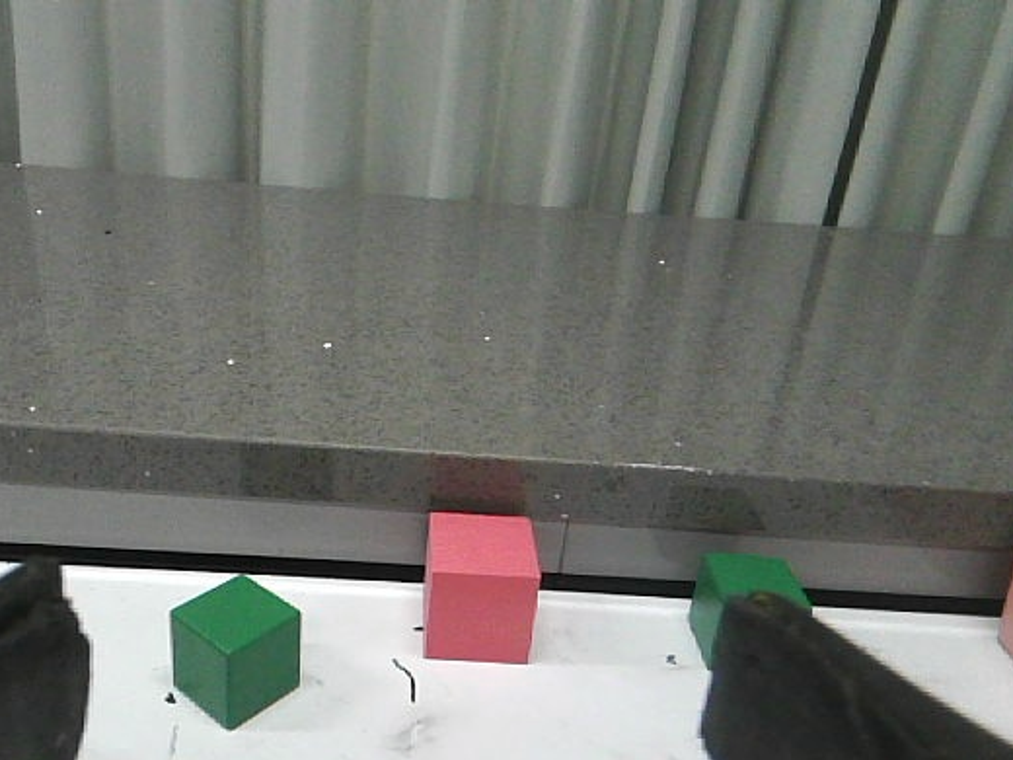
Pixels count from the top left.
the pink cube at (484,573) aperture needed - 2.4 inches.
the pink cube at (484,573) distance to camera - 20.1 inches.
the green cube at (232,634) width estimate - 2.9 inches.
